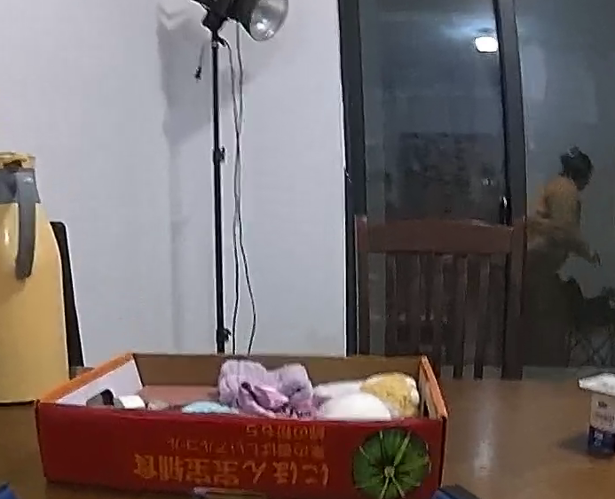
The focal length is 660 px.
Query: What depth would a depth sensor at the camera report for point (445, 117)?
a. 3.25 m
b. 4.63 m
c. 2.28 m
d. 1.60 m
Result: c. 2.28 m
Query: Tell me the distance from the viewpoint to point (84, 8).
a. 1.61 m
b. 4.97 m
c. 2.82 m
d. 8.75 m
Result: a. 1.61 m
Query: Which is nearer to the camera, would you say: point (595, 102) or point (19, 91)?
a. point (595, 102)
b. point (19, 91)
Result: b. point (19, 91)
Query: For the log: distance between point (421, 230) and point (445, 117)?
a. 0.93 m
b. 3.70 m
c. 1.85 m
d. 7.39 m
Result: a. 0.93 m
Query: is point (576, 131) further away than 0.9 m from cam
a. Yes
b. No
Result: a. Yes
Query: How much distance lies between point (19, 91) and point (595, 102), point to point?
a. 0.89 m
b. 1.89 m
Result: b. 1.89 m
